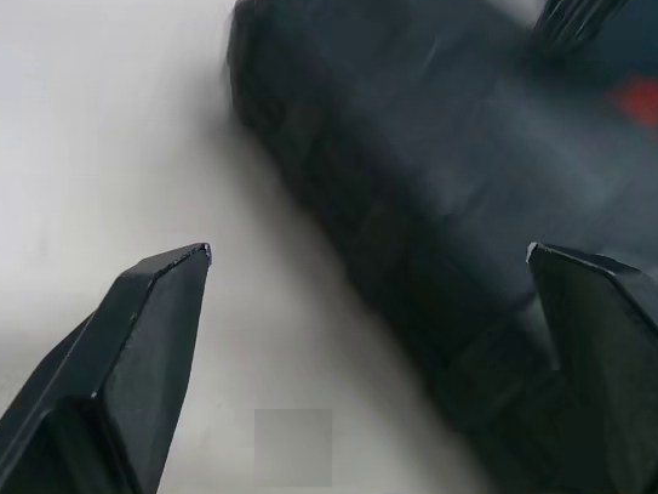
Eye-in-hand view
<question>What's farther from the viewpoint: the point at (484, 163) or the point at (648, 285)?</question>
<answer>point at (484, 163)</answer>
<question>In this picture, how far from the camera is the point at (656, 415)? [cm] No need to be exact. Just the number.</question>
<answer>6</answer>
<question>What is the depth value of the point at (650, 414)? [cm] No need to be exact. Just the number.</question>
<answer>7</answer>
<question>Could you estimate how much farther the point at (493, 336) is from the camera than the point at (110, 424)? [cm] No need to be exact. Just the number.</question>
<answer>7</answer>
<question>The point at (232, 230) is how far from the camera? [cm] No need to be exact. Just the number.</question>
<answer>18</answer>
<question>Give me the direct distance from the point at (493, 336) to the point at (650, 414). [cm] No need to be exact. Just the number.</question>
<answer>7</answer>
